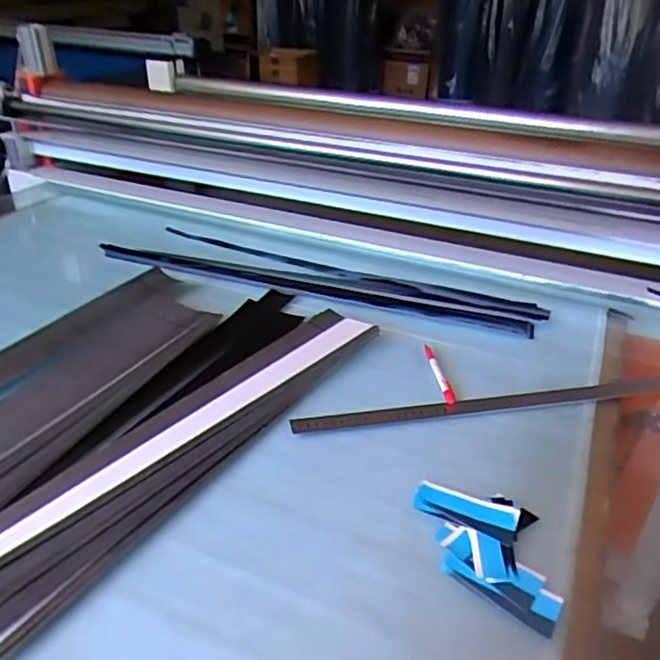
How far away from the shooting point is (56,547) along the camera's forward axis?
1.797ft

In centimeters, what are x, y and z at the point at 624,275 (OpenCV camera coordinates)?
(51.8, -9.6, 108.0)

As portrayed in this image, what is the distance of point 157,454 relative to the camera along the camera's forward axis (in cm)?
64.5

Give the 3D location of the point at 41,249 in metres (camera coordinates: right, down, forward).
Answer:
(-0.768, -0.213, 1.639)

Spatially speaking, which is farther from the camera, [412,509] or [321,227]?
[321,227]

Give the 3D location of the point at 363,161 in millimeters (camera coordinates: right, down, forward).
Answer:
(63, -313, 1141)

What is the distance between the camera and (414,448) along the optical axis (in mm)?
698

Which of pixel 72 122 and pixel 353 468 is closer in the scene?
pixel 353 468

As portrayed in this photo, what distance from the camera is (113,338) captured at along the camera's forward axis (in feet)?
2.859

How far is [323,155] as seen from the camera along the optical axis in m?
1.200

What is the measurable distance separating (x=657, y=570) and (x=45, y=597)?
1.276m

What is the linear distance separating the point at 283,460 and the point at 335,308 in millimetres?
336

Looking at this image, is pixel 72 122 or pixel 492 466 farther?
pixel 72 122

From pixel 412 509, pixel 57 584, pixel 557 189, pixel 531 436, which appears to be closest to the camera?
pixel 57 584

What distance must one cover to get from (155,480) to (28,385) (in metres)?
0.267

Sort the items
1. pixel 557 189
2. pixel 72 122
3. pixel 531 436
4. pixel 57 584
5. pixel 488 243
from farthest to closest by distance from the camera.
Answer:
pixel 72 122 > pixel 488 243 > pixel 557 189 > pixel 531 436 > pixel 57 584

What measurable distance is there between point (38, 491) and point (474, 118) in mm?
1474

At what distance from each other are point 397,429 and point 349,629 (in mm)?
260

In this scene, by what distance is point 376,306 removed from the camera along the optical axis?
0.974 meters

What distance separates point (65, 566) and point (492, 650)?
14.41 inches

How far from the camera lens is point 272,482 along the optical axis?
2.110 ft

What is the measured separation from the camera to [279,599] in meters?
0.527

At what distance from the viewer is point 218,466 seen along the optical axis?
0.654m
